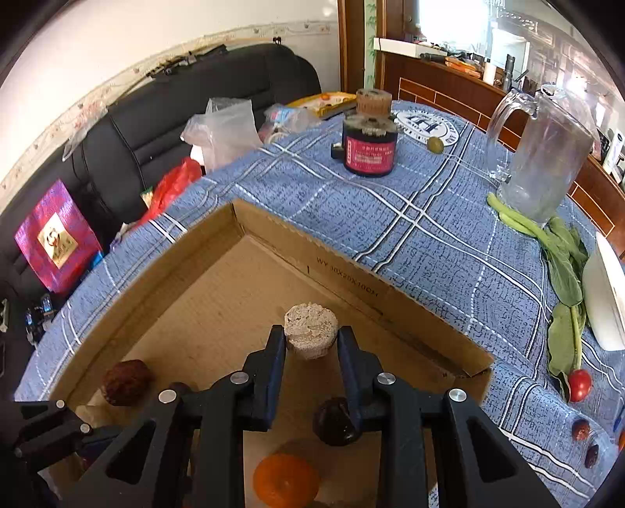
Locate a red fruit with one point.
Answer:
(579,385)

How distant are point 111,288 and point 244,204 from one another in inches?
5.97

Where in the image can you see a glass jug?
[547, 156]

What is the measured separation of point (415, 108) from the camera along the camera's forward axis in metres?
0.34

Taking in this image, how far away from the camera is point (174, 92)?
606mm

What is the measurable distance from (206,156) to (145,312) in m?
0.53

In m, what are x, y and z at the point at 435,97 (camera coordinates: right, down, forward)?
(0.461, -0.625, 0.614)

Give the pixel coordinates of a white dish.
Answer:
(606, 293)

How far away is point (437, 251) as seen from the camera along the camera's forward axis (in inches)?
6.85

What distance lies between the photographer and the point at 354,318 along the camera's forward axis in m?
0.15

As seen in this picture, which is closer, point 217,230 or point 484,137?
point 217,230

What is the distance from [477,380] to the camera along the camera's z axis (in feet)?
0.32

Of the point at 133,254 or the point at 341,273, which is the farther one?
the point at 133,254

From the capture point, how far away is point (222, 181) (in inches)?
8.93

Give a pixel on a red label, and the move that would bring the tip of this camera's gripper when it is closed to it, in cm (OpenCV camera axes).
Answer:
(369, 150), offset (5.8, -15.2, 7.8)

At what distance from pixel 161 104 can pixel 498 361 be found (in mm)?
1069

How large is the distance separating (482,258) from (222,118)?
2.058ft

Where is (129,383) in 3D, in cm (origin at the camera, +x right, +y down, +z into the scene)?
(-11.6, 7.4, 11.0)

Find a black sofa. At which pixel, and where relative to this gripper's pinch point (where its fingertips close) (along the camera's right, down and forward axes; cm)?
[195, 86], offset (-43.2, -73.2, 50.5)

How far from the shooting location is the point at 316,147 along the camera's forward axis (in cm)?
25.5

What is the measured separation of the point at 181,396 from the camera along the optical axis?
0.07 meters

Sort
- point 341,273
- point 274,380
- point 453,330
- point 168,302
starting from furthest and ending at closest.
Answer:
point 168,302, point 341,273, point 453,330, point 274,380
